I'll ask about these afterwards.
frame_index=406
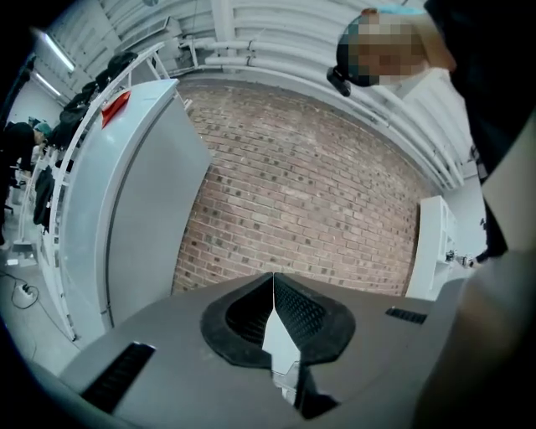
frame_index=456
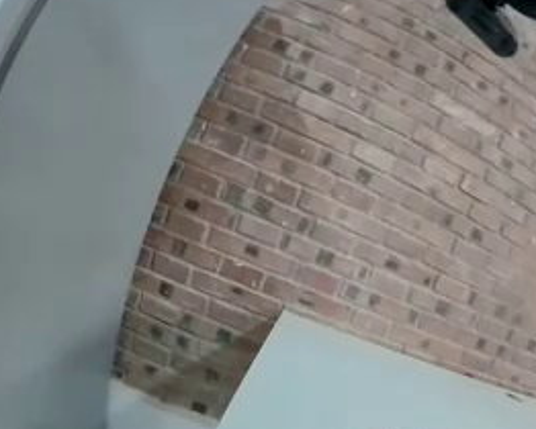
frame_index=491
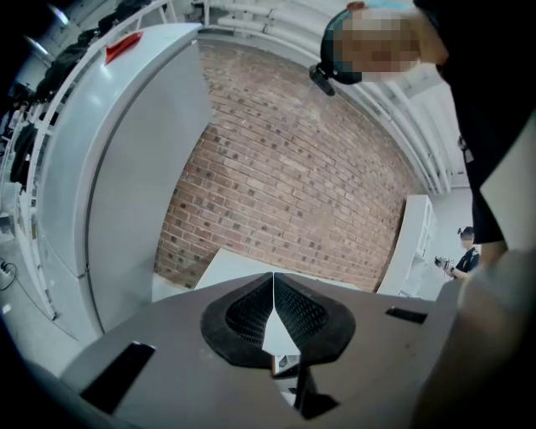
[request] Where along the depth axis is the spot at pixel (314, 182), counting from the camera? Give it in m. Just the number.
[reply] 0.852
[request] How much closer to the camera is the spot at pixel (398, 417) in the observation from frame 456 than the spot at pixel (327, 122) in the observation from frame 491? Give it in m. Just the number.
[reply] 0.488
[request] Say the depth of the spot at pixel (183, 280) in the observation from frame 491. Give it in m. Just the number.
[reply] 0.706
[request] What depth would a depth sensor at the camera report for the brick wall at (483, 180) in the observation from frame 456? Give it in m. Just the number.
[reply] 0.717
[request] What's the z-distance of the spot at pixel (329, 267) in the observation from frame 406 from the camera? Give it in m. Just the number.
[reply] 0.803
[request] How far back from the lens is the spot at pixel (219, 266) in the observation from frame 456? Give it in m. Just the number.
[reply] 0.809
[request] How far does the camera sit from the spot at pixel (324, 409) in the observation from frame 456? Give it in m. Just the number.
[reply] 0.346
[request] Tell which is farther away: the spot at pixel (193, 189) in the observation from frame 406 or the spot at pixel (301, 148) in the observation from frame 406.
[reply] spot at pixel (301, 148) in the observation from frame 406
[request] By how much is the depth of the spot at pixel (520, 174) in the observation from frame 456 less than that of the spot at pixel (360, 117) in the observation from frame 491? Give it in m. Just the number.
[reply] 0.227
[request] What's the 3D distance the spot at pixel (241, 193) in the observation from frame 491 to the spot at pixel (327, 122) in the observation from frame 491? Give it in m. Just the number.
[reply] 0.904
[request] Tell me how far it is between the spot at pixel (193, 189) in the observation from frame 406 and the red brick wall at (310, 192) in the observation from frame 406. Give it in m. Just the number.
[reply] 0.750
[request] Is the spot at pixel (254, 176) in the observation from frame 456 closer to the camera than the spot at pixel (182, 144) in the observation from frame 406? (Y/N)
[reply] N.
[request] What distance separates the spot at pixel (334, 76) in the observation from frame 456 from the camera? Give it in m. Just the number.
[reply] 0.797
